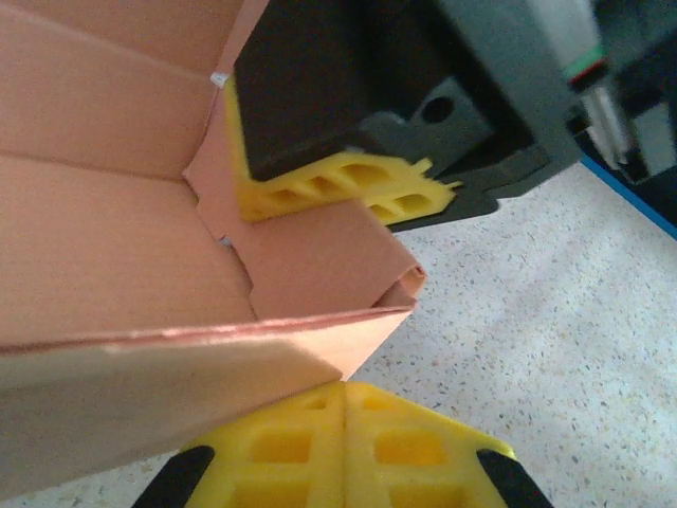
* **the spot at pixel (427,231) observed depth:** 28.1 centimeters
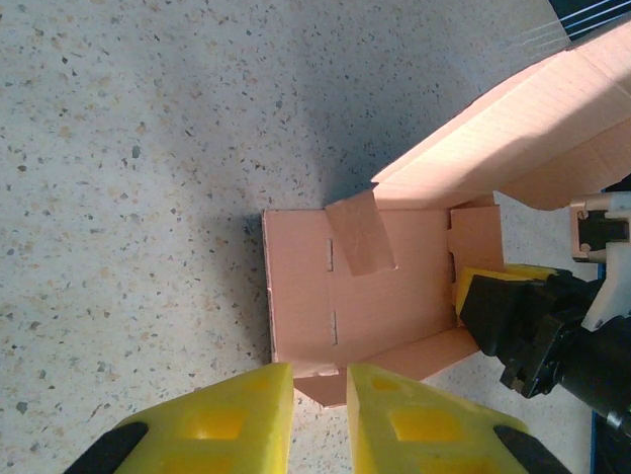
* **the spot at pixel (43,308) observed depth:** 14.5 centimeters
